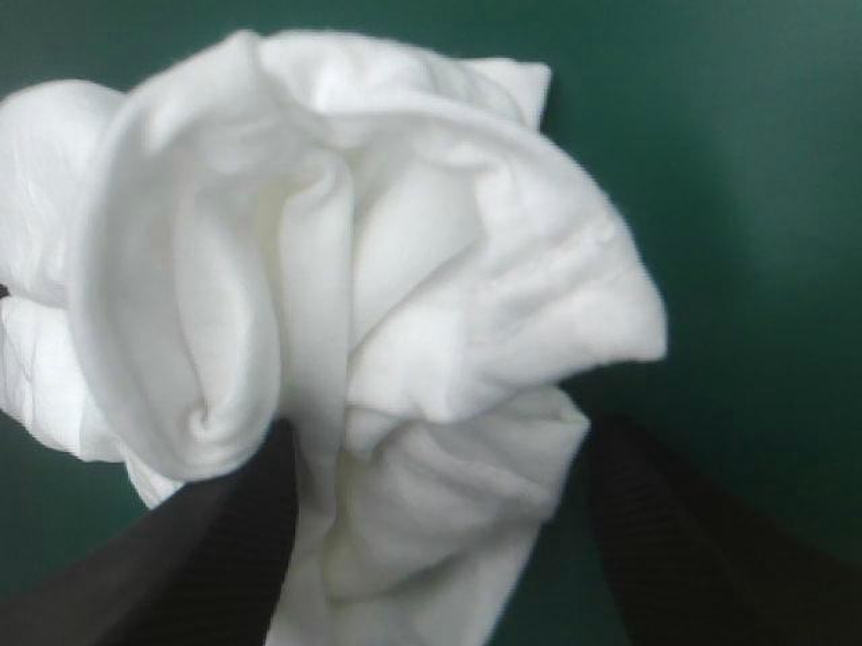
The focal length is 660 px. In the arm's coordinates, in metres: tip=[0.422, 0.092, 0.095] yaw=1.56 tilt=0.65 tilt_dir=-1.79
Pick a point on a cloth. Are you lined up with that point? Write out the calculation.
Cloth: pixel (327, 232)
Where the gripper would land if lowered straight down: (436, 466)
Gap right in the picture ~ -0.007 m
Gap up in the picture ~ 0.045 m
Picture right, in the arm's axes = (cos(yaw), sin(yaw)) = (cos(1.56), sin(1.56)) = (0.011, 1.000)
Picture up, in the arm's axes = (-sin(yaw), cos(yaw)) = (-1.000, 0.011)
Move = gap right * picture right + gap up * picture up = -0.007 * (0.011, 1.000) + 0.045 * (-1.000, 0.011) = (-0.045, -0.007) m
Goal = tip + move = (0.422, 0.092) + (-0.045, -0.007) = (0.377, 0.085) m
Length of the move = sqrt((-0.045)**2 + (-0.007)**2) = 0.046 m
Lined up (within 0.02 m)? 0.046 >= 0.02, so no
